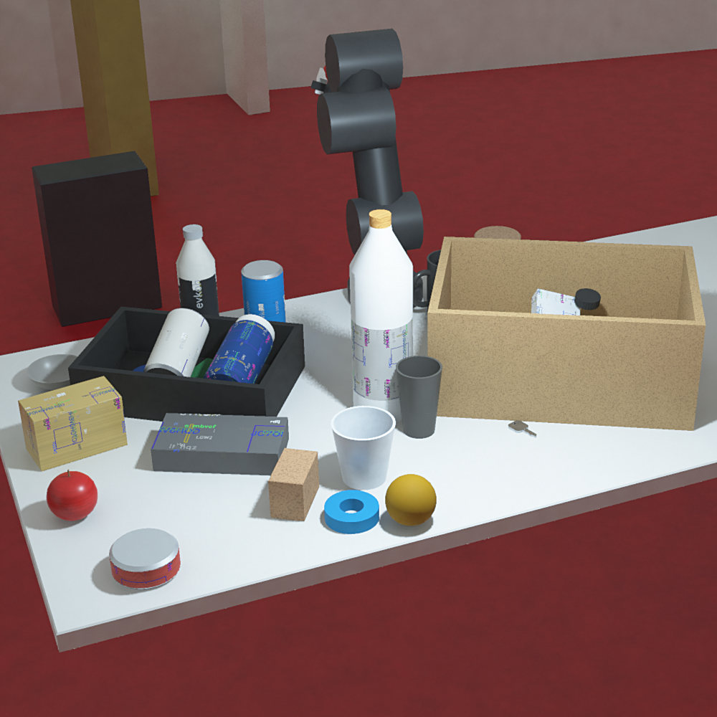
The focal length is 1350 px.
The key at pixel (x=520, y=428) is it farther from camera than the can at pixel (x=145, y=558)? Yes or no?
Yes.
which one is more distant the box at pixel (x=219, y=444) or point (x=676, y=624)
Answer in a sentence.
Of the box at pixel (x=219, y=444) and point (x=676, y=624), the one with the larger depth is point (x=676, y=624).
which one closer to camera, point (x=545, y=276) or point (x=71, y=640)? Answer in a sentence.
Of point (x=545, y=276) and point (x=71, y=640), the camera is closer to point (x=71, y=640).
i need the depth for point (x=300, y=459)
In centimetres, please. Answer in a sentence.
Relative to the camera, point (x=300, y=459) sits at a depth of 177 centimeters.
